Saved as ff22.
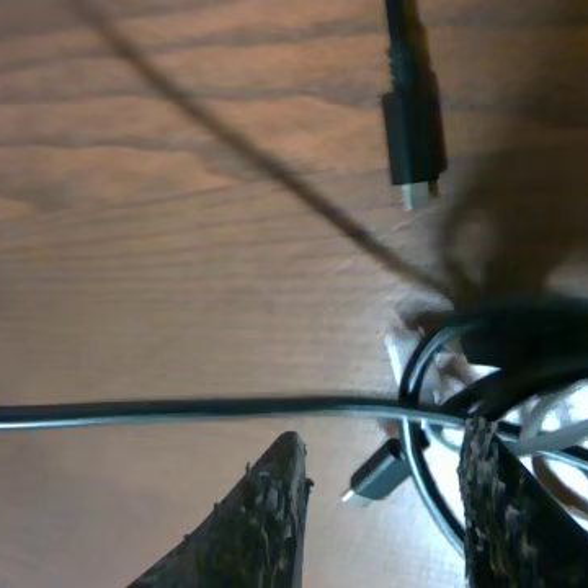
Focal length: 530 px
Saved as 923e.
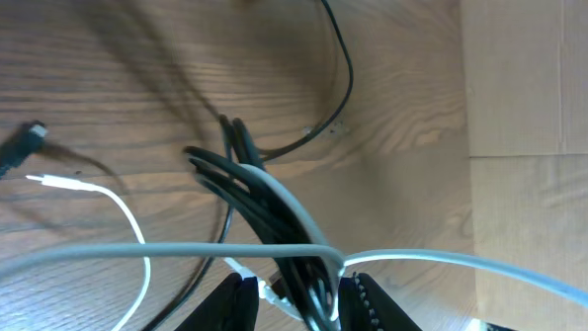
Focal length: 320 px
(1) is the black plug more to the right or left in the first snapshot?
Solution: right
